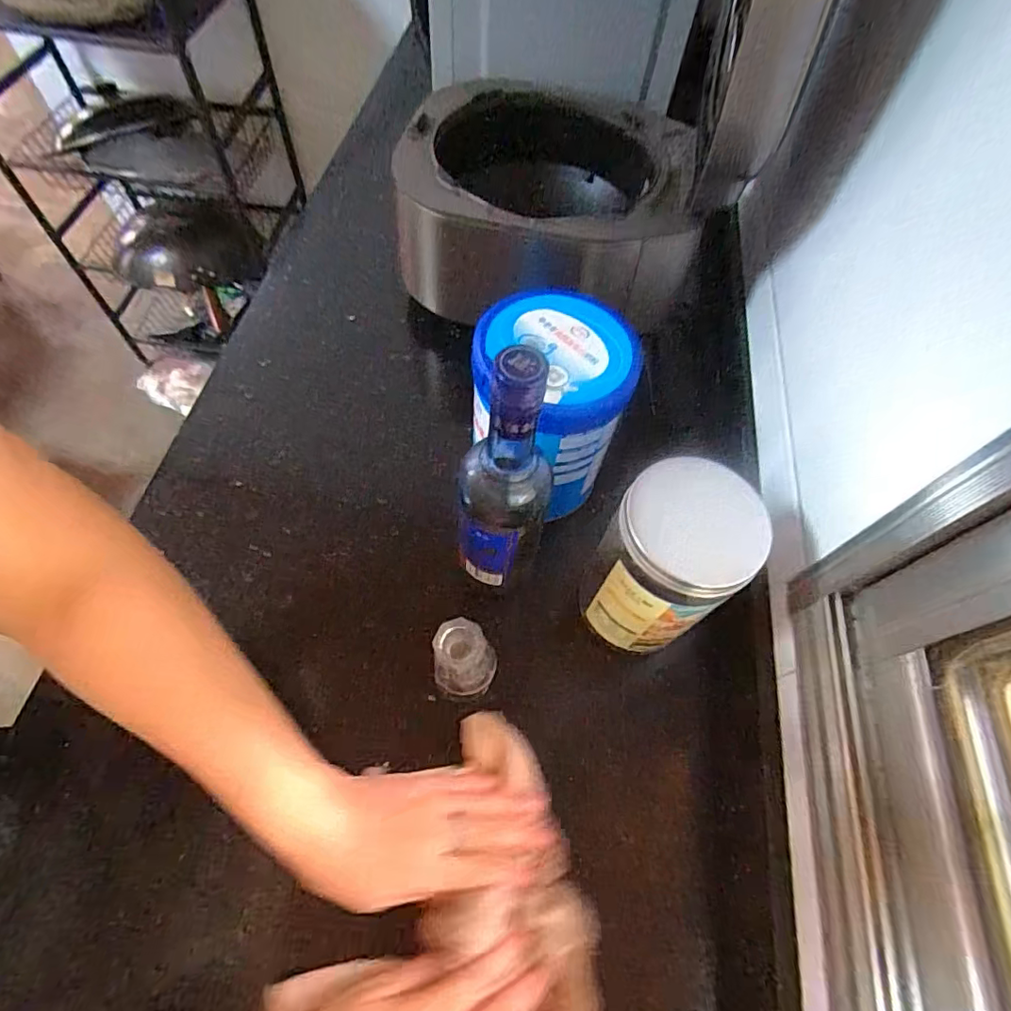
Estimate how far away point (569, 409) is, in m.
0.41
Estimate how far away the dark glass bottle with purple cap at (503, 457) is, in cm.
37.1
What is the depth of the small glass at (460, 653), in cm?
41.6
